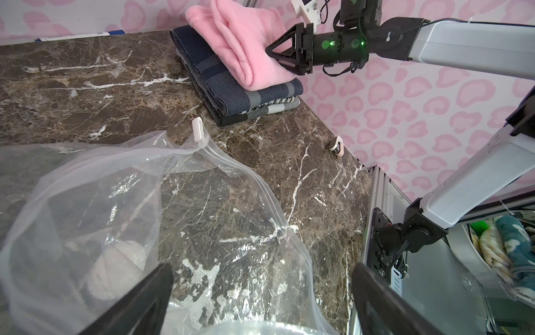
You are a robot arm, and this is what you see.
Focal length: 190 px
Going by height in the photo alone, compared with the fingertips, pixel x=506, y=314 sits lower.
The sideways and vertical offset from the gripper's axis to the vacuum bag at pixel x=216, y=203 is 76 mm left and 109 mm down.
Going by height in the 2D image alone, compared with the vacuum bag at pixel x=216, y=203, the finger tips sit lower.
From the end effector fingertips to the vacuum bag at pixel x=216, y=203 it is 238 mm.
